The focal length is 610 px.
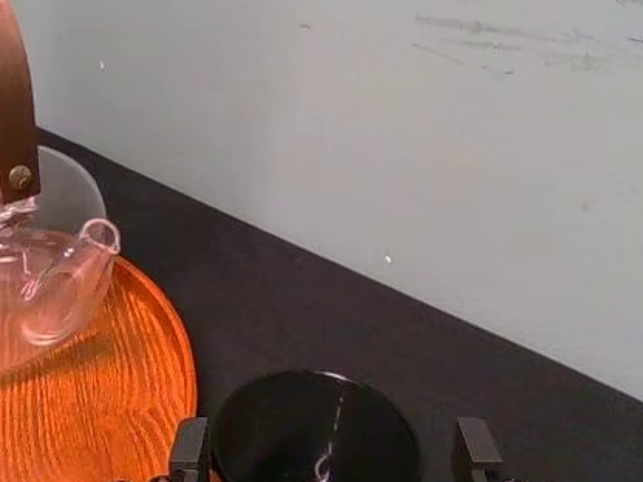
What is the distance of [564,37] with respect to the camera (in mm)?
302

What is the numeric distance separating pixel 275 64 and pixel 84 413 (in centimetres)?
25.4

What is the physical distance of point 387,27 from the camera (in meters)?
0.355

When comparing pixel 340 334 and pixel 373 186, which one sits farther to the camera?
pixel 373 186

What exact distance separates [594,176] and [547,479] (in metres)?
0.152

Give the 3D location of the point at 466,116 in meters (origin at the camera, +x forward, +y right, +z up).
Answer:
(0.344, 0.081, 0.070)

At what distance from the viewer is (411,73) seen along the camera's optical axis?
354 mm

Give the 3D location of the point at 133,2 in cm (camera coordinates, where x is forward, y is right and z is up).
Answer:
(47.2, -14.6, 18.6)

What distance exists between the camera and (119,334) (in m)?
0.316

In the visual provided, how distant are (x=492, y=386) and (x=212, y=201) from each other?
10.46 inches

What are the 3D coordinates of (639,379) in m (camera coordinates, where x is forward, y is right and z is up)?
(0.332, 0.173, -0.076)

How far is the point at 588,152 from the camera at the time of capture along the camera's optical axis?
0.312 metres

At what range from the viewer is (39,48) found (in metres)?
0.566

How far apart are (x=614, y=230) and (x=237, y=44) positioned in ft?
0.886

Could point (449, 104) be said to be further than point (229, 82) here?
No

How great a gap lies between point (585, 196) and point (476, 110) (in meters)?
0.074

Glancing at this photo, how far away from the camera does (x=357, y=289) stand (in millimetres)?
397

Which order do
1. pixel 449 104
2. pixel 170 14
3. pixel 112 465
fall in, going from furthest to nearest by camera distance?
pixel 170 14
pixel 449 104
pixel 112 465

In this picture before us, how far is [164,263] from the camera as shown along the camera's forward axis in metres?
0.399

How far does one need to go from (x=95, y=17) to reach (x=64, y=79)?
0.080 meters

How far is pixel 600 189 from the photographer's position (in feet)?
1.032

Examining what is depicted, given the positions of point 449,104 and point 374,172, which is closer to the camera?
point 449,104

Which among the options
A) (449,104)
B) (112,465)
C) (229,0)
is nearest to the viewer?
(112,465)
